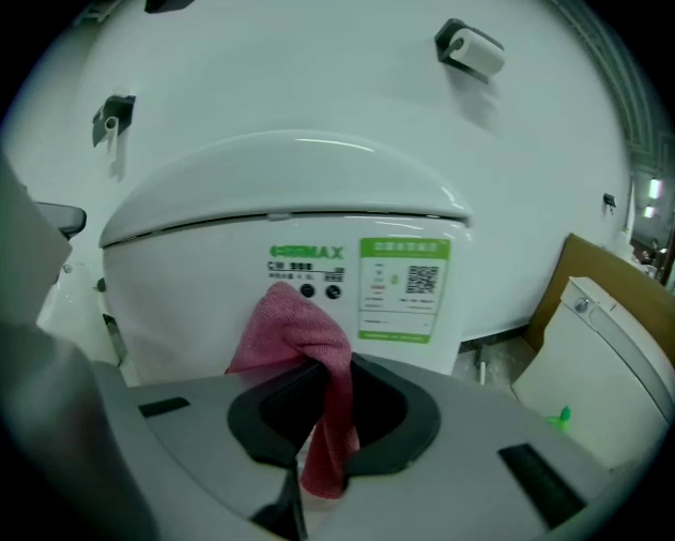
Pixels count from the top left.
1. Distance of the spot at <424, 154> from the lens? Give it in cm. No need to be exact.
30 cm, roughly.
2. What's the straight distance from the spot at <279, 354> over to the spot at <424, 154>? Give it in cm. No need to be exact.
About 45 cm apart.
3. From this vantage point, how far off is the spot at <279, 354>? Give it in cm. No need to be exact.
About 10 cm.
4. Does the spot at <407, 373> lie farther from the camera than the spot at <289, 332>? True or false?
false
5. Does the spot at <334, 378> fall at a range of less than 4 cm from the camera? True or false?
false
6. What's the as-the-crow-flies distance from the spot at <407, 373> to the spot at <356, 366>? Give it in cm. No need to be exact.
Somewhere around 3 cm.
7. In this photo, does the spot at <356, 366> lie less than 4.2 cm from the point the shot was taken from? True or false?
false
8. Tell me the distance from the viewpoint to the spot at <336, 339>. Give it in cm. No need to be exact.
Looks like 9 cm.
